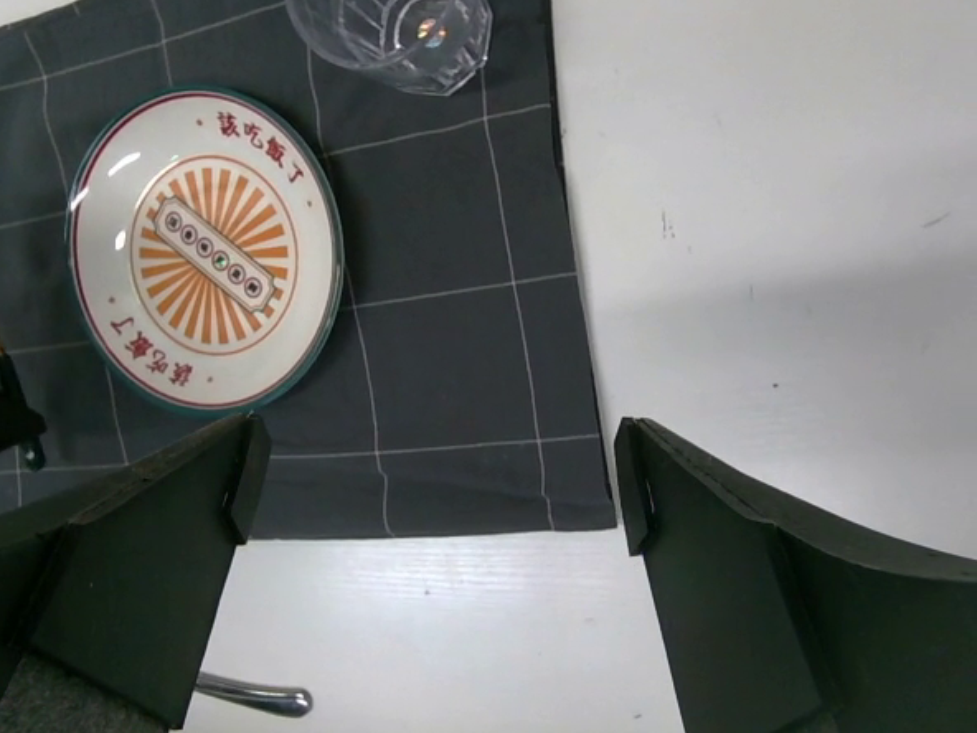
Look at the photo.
If I'm looking through this camera, how far away is the cloth @ [439, 418]?
[A] 38.1cm
[B] 61.3cm

[A] 38.1cm

I need the approach-axis distance from the fingertips to the plate @ [205, 238].
[A] 5.4cm
[B] 8.8cm
[C] 23.4cm
[D] 14.4cm

[C] 23.4cm

How far must I translate sideways so my jaws align with the plate @ [205, 238]?
[A] right 16.0cm
[B] left 16.0cm

[B] left 16.0cm

